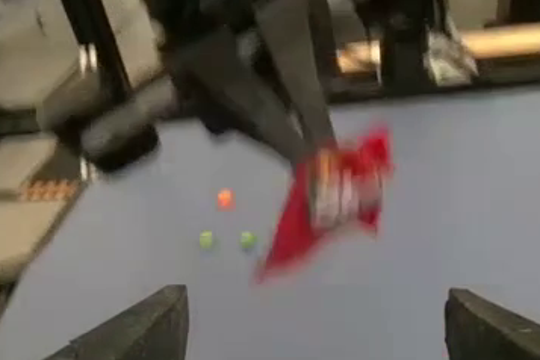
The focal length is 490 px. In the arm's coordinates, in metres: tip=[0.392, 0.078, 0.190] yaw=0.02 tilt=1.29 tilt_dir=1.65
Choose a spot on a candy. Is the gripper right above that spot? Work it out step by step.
Candy: pixel (336, 195)
Spot straight below the gripper: below the picture
Offset right in the picture ≈ 0.007 m
Offset up in the picture ≈ 0.073 m
Picture right, in the arm's axes = (cos(yaw), sin(yaw)) = (cos(0.02), sin(0.02)) = (1.000, 0.020)
Picture up, in the arm's axes = (-sin(yaw), cos(yaw)) = (-0.020, 1.000)
Move = offset right × picture right + offset up × picture up = 0.007 × (1.000, 0.020) + 0.073 × (-0.020, 1.000) = (0.006, 0.073) m
Target = tip + move = (0.392, 0.078) + (0.006, 0.073) = (0.398, 0.151) m
Distance to move = √(0.006² + 0.073²) = 0.073 m
Lined up (within 0.02 m)? 0.073 ≥ 0.02, so no
